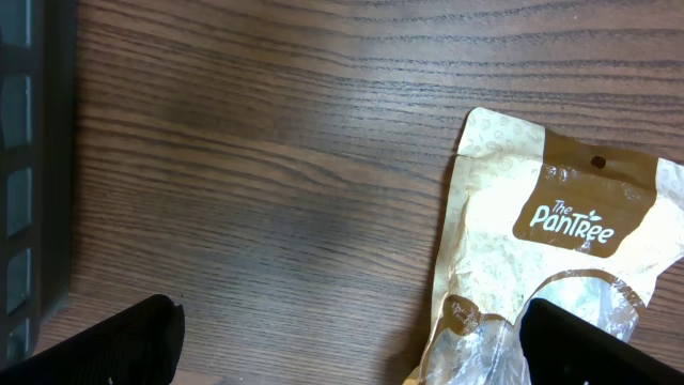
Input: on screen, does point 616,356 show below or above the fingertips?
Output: Point 616,356 appears below the fingertips in the image.
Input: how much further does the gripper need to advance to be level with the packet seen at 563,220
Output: 9.6 centimetres in the pointing direction.
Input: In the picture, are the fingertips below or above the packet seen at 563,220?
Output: In the picture, the fingertips are below the packet seen at 563,220.
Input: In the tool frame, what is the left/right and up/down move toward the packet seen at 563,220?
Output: It's 12.4 centimetres right and 2.6 centimetres down in the gripper's frame.
